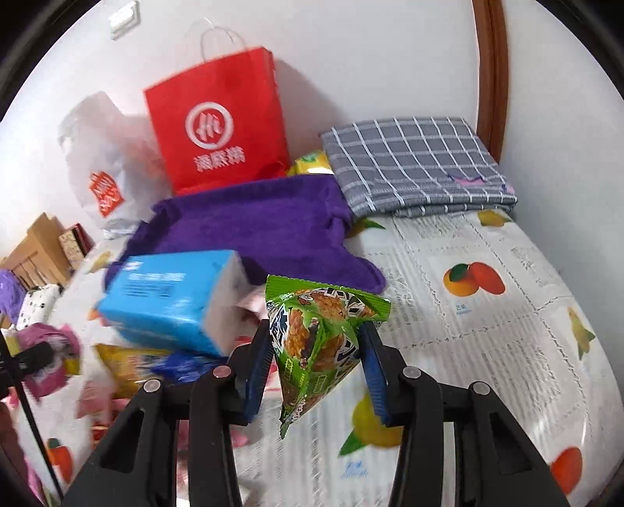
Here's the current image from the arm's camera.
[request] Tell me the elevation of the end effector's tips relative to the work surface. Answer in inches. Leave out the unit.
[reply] 2.6
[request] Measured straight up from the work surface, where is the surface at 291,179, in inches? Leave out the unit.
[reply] 1.3
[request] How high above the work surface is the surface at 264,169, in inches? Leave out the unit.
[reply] 2.1
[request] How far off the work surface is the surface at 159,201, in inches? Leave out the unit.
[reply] 1.6
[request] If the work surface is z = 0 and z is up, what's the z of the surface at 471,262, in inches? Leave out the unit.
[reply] 0.0
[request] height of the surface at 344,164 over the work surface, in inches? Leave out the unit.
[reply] 2.1
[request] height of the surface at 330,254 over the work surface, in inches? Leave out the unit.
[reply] 1.3
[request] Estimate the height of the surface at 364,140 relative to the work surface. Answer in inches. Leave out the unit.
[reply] 3.0
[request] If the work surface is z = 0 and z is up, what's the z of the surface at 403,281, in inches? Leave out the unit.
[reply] 0.0
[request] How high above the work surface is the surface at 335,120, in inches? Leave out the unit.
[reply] 4.2
